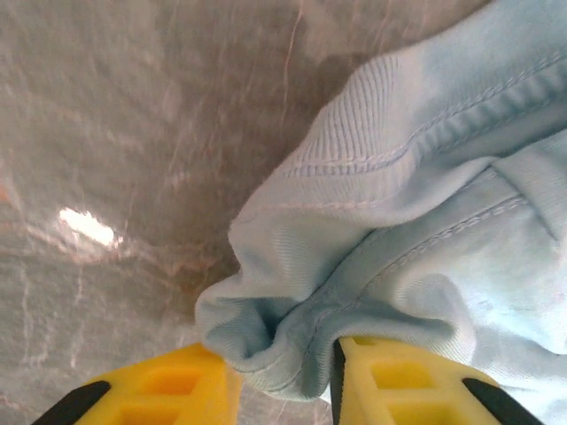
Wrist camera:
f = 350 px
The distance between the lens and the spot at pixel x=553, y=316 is 0.09 m.
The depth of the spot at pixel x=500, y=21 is 0.07 m.
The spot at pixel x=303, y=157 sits 0.07 m from the camera.
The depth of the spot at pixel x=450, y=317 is 0.09 m.
